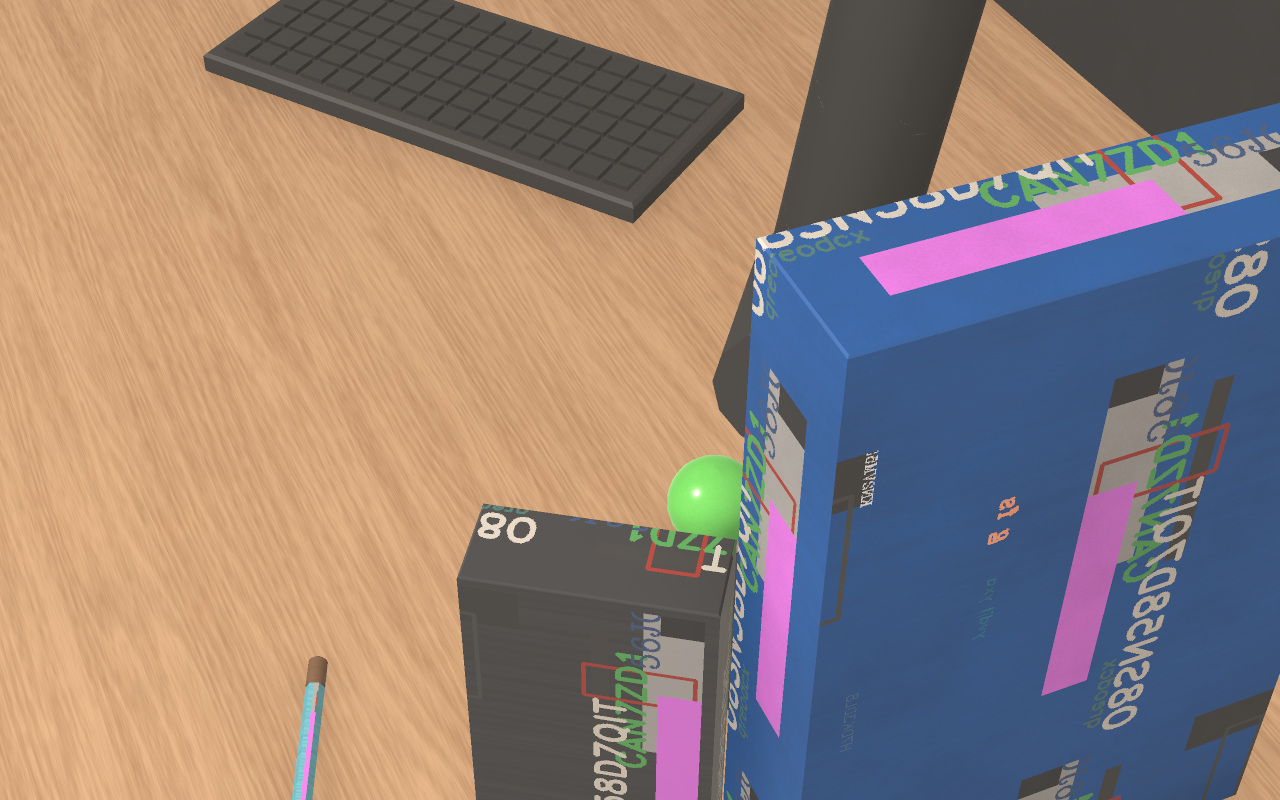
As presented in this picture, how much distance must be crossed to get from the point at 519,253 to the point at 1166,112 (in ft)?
1.700

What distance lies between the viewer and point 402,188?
1.076 meters

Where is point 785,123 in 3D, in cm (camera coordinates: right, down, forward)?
(8.6, -16.3, 112.6)

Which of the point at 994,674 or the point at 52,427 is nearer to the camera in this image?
the point at 994,674

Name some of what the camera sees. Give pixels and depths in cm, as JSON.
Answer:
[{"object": "keyboard", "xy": [487, 94], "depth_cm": 111.8}]

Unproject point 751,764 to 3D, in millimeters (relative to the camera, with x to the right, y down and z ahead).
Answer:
(40, 131, 686)

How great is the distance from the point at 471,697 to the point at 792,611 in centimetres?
12.7

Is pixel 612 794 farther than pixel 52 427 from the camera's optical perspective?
No

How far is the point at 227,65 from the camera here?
3.765 ft

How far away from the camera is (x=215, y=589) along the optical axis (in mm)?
854

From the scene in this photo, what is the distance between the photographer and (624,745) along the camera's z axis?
66.4 centimetres

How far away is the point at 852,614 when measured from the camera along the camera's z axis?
0.587m

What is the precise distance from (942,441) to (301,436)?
45.4cm

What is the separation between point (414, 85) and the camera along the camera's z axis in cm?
112.3

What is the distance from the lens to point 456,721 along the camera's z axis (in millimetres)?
800

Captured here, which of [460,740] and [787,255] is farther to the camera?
[460,740]

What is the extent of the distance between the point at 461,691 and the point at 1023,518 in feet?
1.009

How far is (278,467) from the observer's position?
2.990ft
